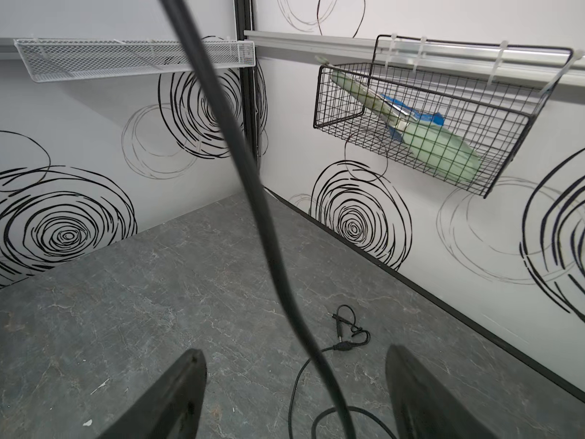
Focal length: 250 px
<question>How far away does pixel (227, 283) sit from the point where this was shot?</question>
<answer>approx. 539 mm</answer>
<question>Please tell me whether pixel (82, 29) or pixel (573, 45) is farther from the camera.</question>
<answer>pixel (82, 29)</answer>
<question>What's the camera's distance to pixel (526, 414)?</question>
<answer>approx. 373 mm</answer>
